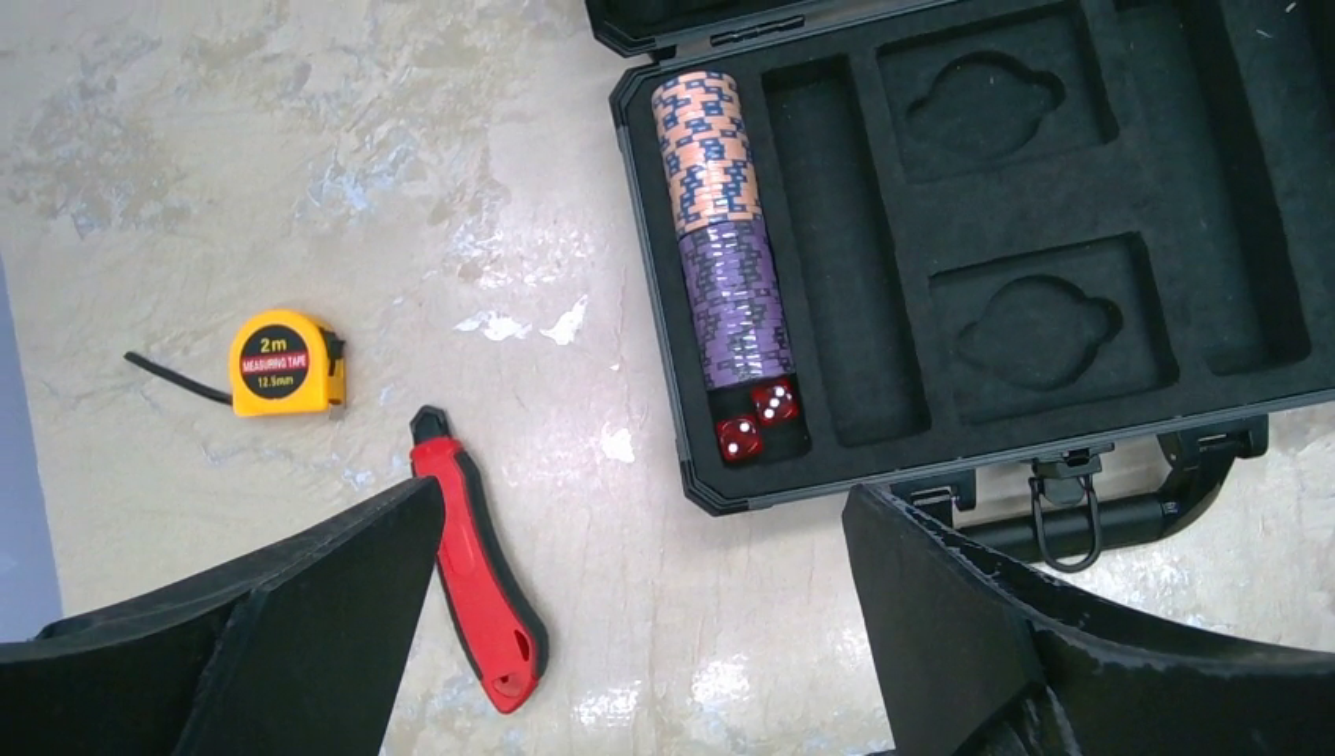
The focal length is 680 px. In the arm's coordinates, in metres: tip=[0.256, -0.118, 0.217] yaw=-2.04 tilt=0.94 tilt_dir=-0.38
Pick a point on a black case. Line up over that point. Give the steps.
Black case: pixel (1044, 166)
Where the gripper would land: (700, 469)
Gap right in the picture ≈ 0.150 m
Gap up in the picture ≈ 0.132 m
Picture right, in the arm's axes = (cos(yaw), sin(yaw)) = (cos(-2.04), sin(-2.04)) = (-0.452, -0.892)
Picture up, in the arm's axes = (-sin(yaw), cos(yaw)) = (0.892, -0.452)
Move = gap right × picture right + gap up × picture up = 0.150 × (-0.452, -0.892) + 0.132 × (0.892, -0.452) = (0.050, -0.193) m
Target = tip + move = (0.256, -0.118) + (0.050, -0.193) = (0.306, -0.311) m
Length of the move = √(0.050² + (-0.193)²) = 0.199 m
Lined up to begin with (within 0.02 m)? 0.199 ≥ 0.02, so no
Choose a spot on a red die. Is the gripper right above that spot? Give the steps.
Red die: pixel (739, 432)
Where the gripper would land: (700, 469)
Gap right in the picture ≈ 0.017 m
Gap up in the picture ≈ 0.017 m
Picture right, in the arm's axes = (cos(yaw), sin(yaw)) = (cos(-2.04), sin(-2.04)) = (-0.452, -0.892)
Picture up, in the arm's axes = (-sin(yaw), cos(yaw)) = (0.892, -0.452)
Move = gap right × picture right + gap up × picture up = 0.017 × (-0.452, -0.892) + 0.017 × (0.892, -0.452) = (0.007, -0.023) m
Target = tip + move = (0.256, -0.118) + (0.007, -0.023) = (0.263, -0.141) m
Length of the move = √(0.007² + (-0.023)²) = 0.024 m
Lined up (within 0.02 m)? 0.024 ≥ 0.02, so no
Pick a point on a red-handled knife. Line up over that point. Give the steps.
Red-handled knife: pixel (498, 626)
Where the gripper would land: (700, 469)
Gap right in the picture ≈ -0.104 m
Gap up in the picture ≈ -0.080 m
Picture right, in the arm's axes = (cos(yaw), sin(yaw)) = (cos(-2.04), sin(-2.04)) = (-0.452, -0.892)
Picture up, in the arm's axes = (-sin(yaw), cos(yaw)) = (0.892, -0.452)
Move = gap right × picture right + gap up × picture up = -0.104 × (-0.452, -0.892) + (-0.080) × (0.892, -0.452) = (-0.024, 0.129) m
Target = tip + move = (0.256, -0.118) + (-0.024, 0.129) = (0.232, 0.011) m
Length of the move = √((-0.024)² + 0.129²) = 0.131 m
Lined up to begin with (within 0.02 m)? 0.131 ≥ 0.02, so no
